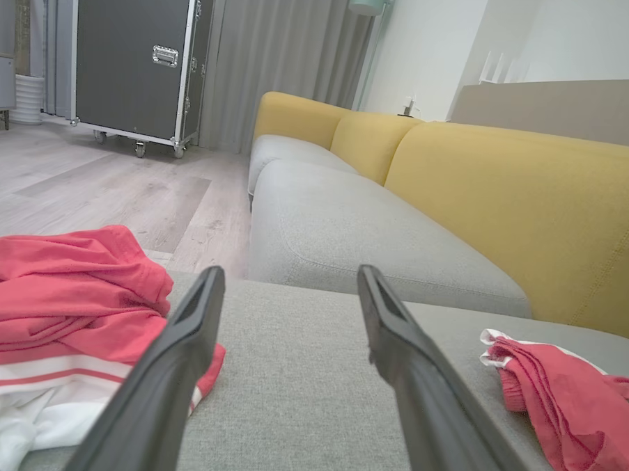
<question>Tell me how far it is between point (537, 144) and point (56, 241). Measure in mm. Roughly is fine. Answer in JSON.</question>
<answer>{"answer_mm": 1057}</answer>
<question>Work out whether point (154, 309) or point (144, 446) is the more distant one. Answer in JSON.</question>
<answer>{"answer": "point (154, 309)"}</answer>
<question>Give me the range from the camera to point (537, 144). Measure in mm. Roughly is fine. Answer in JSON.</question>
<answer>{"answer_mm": 923}</answer>
